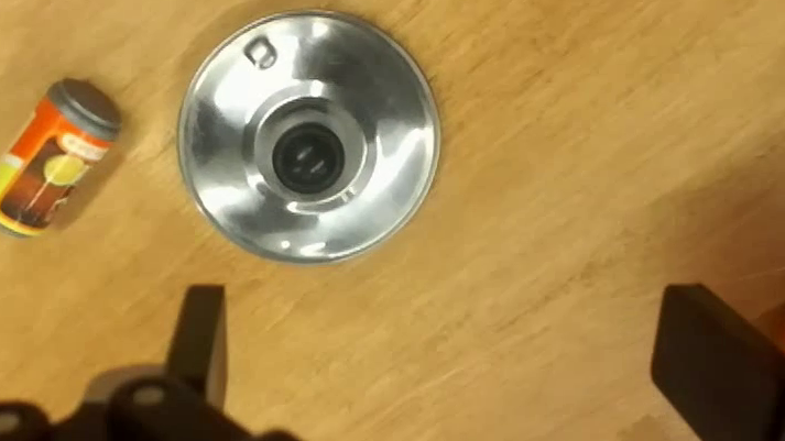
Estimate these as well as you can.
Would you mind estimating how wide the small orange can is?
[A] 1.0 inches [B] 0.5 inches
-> A
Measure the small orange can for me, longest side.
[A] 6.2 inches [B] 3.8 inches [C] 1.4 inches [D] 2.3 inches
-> D
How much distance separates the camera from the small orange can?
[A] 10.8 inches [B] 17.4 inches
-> A
